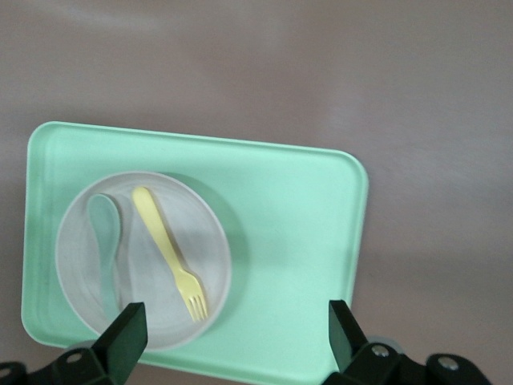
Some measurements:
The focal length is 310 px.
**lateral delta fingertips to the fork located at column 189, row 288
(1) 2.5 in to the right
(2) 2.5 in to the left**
(2)

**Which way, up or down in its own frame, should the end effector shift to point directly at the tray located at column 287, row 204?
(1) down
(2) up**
(2)

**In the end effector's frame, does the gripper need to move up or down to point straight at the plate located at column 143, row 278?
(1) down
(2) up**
(1)

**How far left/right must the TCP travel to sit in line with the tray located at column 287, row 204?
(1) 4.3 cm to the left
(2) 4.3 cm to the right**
(2)

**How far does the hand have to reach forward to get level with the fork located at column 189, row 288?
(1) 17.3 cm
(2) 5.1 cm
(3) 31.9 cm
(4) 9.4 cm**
(1)

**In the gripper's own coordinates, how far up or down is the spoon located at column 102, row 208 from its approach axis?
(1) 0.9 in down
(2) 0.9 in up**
(2)

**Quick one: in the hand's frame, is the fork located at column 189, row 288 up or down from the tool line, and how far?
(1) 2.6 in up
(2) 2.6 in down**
(2)

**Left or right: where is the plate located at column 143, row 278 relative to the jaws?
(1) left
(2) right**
(1)

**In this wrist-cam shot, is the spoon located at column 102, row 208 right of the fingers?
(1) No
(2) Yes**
(1)

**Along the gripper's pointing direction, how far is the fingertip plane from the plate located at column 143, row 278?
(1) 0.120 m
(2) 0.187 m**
(2)

